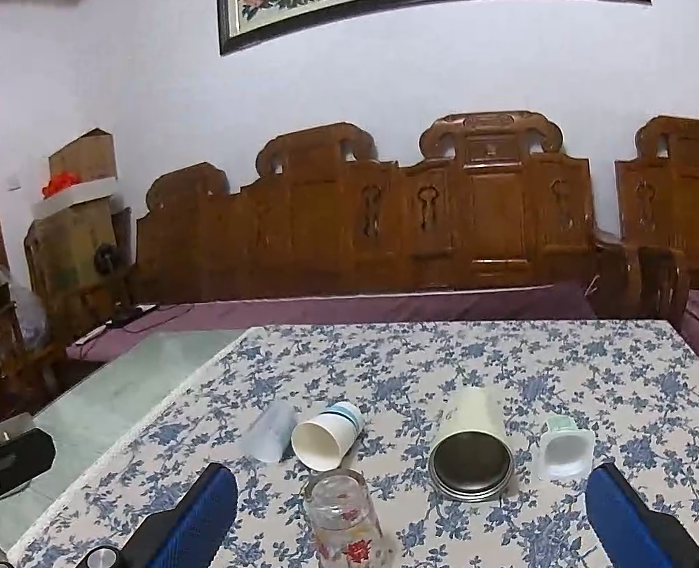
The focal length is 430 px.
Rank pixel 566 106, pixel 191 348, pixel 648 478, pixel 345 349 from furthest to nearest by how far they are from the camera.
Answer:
pixel 566 106
pixel 191 348
pixel 345 349
pixel 648 478

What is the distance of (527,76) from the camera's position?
4.537 feet

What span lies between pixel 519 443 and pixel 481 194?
3.858 feet

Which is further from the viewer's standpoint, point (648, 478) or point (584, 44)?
point (584, 44)

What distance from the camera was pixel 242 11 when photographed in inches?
66.29

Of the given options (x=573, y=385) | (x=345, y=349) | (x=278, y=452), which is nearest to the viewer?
(x=278, y=452)

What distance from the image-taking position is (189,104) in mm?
1912

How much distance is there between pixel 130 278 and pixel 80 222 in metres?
0.42

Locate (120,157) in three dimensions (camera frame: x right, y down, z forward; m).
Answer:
(-1.314, -0.753, 2.147)

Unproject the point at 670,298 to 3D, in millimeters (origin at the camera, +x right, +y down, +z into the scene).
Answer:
(779, 8, 848)

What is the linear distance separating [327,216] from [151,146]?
1.13 meters

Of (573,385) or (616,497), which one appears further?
(573,385)

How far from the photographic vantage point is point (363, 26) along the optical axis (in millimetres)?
1546

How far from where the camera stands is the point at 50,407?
82.2 cm

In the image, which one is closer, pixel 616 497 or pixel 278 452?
pixel 616 497

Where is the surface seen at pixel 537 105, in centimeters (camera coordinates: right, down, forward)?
(66.1, -68.7, 140.0)

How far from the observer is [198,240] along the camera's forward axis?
1.98 meters

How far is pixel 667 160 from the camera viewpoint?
1228mm

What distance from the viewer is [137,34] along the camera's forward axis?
191.9 centimetres

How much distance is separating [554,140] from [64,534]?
1708 mm

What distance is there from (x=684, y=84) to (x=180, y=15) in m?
2.29

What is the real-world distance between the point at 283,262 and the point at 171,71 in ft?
4.00

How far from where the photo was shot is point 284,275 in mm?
1807
